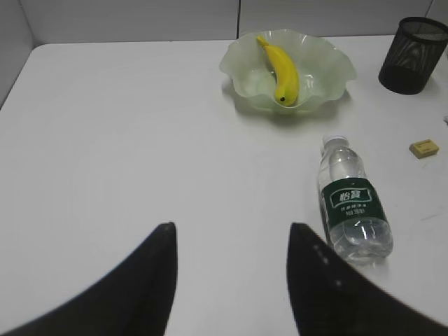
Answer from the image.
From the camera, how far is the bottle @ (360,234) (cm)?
Approx. 35.1 centimeters.

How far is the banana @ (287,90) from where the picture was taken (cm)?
Approx. 49.7 centimeters.

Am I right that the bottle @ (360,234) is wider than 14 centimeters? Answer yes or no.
No.

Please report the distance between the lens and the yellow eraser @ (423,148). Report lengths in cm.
Approx. 48.5 centimeters.

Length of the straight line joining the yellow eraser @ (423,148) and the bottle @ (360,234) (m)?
Approx. 0.214 meters.

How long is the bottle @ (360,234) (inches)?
Approx. 6.5 inches.

